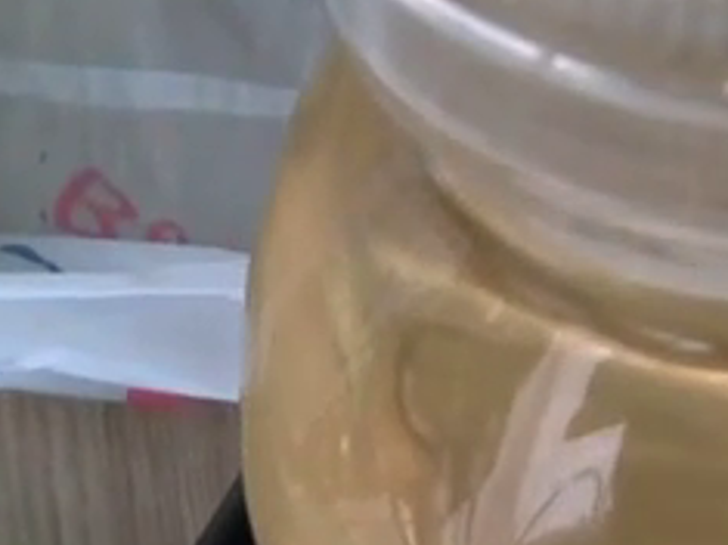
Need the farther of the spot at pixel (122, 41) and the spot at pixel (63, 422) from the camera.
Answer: The farther one is the spot at pixel (122, 41).
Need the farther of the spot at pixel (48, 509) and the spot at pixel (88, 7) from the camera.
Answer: The farther one is the spot at pixel (88, 7).
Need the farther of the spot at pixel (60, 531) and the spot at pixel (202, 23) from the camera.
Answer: The farther one is the spot at pixel (202, 23).
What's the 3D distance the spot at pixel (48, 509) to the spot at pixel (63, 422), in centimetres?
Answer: Around 1.9 centimeters.
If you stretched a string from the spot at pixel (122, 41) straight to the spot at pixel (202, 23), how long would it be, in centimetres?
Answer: About 2.4 centimeters, straight-line.
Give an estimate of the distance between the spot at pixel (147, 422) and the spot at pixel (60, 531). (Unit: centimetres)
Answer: roughly 3.0 centimeters
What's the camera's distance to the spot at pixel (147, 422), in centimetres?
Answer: About 24.1 centimeters.
